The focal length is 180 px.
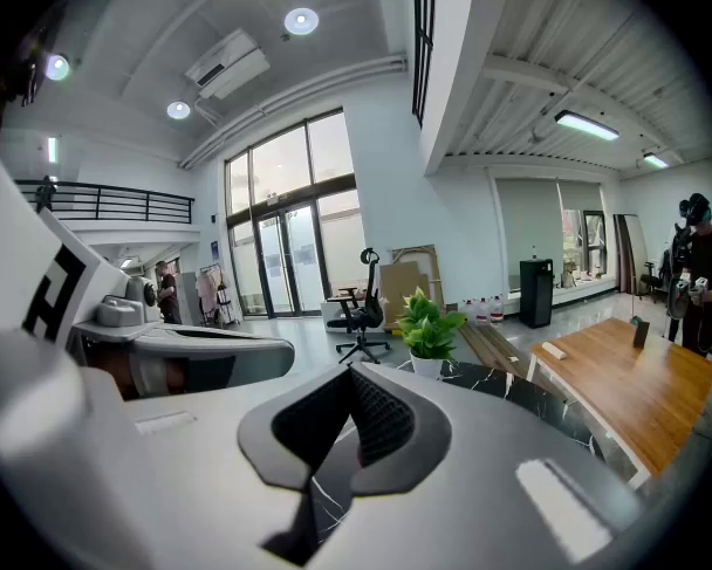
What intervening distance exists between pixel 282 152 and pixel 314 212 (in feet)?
5.75

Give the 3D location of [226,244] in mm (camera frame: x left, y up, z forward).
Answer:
(3310, 1027, 3836)

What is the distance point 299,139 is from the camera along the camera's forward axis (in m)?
3.11

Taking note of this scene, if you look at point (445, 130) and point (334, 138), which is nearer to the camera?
point (445, 130)

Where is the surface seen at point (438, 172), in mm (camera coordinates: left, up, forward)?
(-1375, 1851, 2455)

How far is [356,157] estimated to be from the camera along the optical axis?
106.21 inches

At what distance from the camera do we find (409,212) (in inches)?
105.36

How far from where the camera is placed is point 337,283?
11.412 feet

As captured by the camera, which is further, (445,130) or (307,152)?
(307,152)

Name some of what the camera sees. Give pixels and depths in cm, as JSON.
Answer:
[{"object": "plant", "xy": [428, 329], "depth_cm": 50.9}]

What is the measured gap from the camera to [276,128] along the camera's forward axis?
2.97 meters

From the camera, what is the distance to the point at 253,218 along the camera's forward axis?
11.949 feet

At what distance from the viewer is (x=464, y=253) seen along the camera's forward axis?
257.7 cm

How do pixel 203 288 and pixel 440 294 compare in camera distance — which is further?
pixel 203 288

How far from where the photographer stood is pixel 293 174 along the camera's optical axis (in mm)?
3277

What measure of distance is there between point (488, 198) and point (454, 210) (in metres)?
0.68

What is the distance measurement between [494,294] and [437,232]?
145.8cm

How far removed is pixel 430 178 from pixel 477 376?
3004mm
